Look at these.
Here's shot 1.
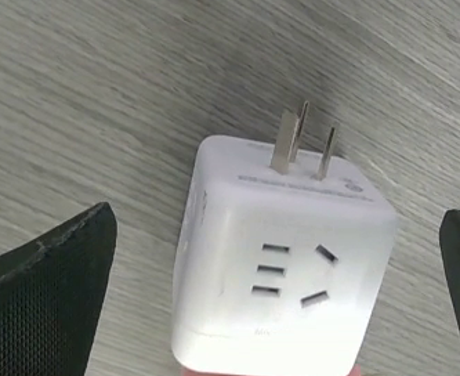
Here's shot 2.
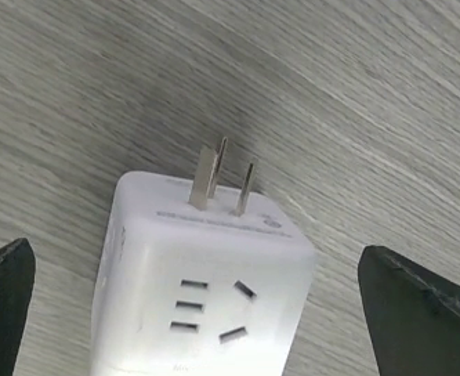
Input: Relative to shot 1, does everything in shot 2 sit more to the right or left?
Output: left
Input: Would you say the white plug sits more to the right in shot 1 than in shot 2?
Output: yes
